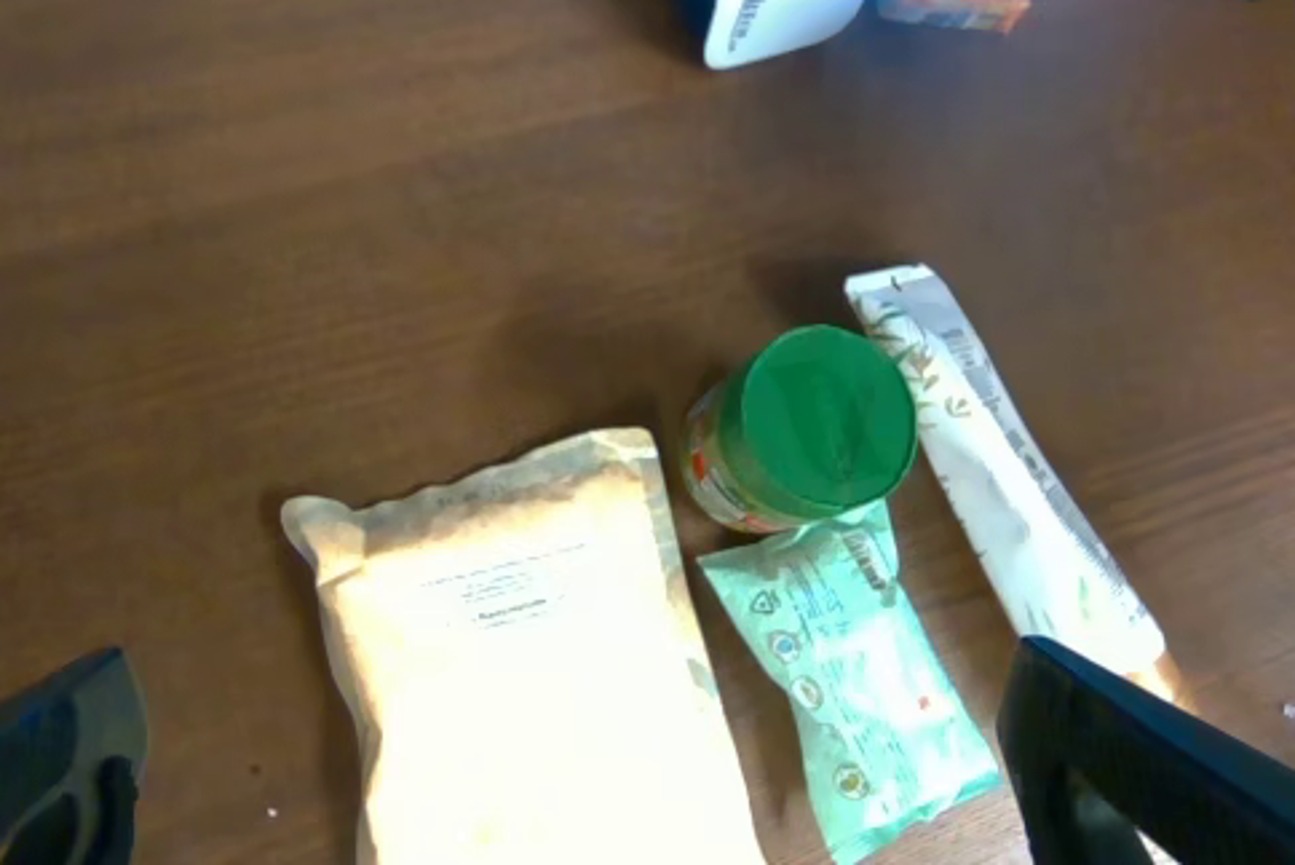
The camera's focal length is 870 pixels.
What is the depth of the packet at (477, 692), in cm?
32.7
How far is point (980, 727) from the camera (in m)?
0.365
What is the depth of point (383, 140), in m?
0.394
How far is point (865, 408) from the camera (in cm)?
30.4
